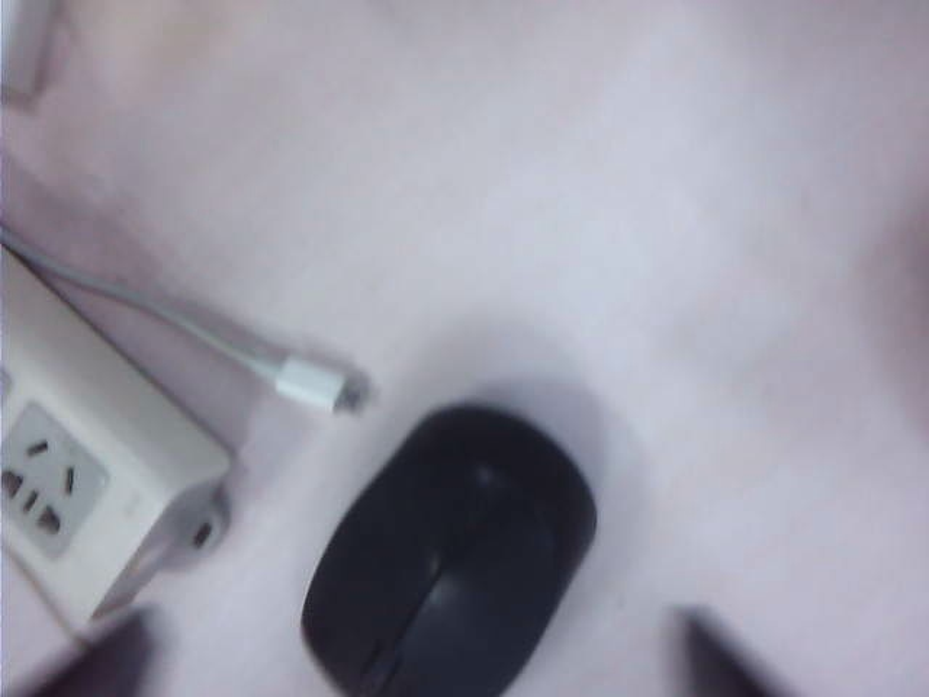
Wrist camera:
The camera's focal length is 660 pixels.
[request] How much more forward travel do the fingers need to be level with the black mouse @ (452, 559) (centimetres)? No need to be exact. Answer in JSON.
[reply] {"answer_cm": 5}
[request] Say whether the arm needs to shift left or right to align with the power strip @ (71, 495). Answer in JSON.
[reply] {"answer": "left"}
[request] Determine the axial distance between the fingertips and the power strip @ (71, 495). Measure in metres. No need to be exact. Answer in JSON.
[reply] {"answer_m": 0.08}
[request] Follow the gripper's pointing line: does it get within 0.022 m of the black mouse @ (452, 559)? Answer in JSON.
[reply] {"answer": false}
